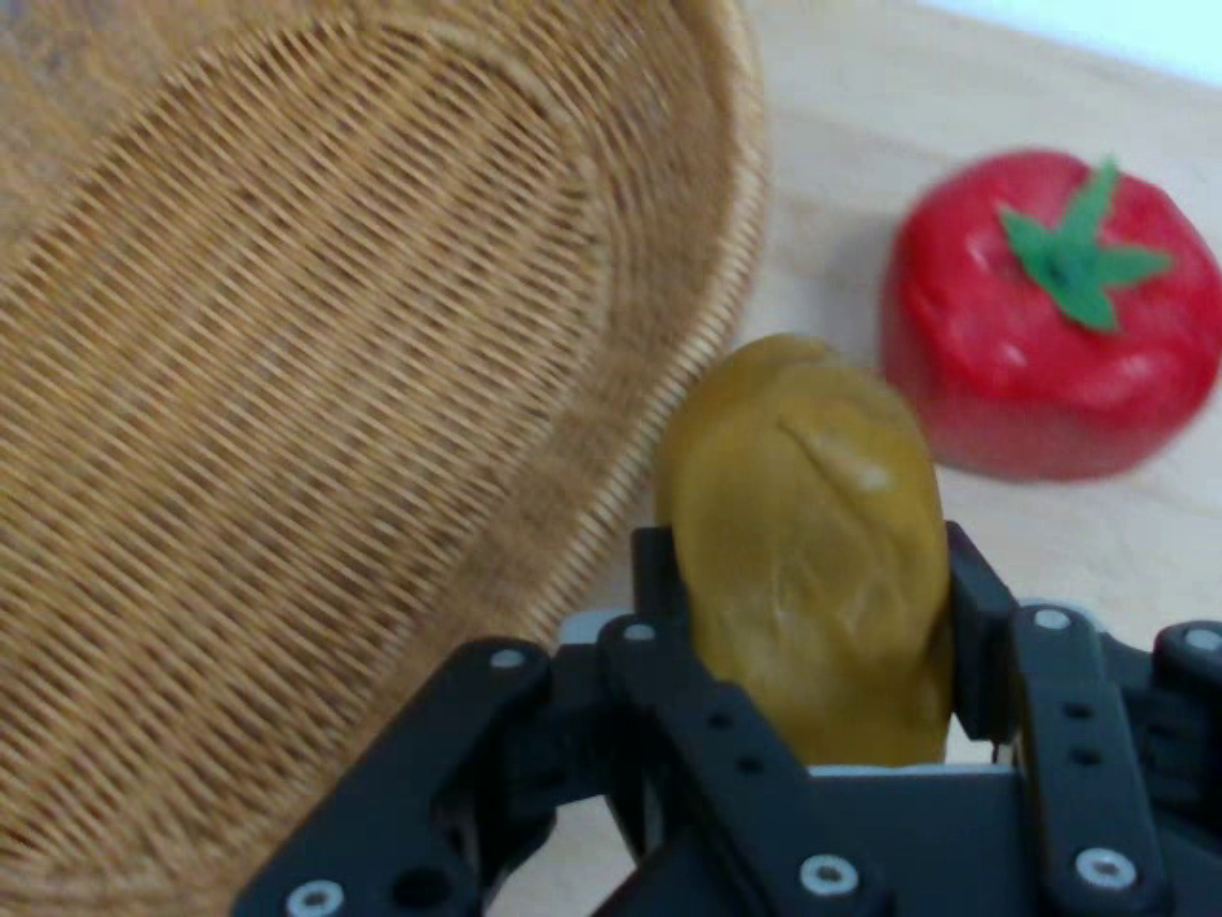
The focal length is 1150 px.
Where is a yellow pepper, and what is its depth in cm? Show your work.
Pixel: (810, 537)
Edges: (677, 563), (946, 541)
Span in the image = sqrt((946 - 677)^2 + (563 - 541)^2) = 270 px
Actual span ≈ 3.9 cm
Distance from the camera = focal length * actual span / span in the image = 1150 * 3.9 / 270 = 16.6 cm
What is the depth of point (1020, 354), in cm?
26.2
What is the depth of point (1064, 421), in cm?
26.7
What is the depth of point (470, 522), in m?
0.310
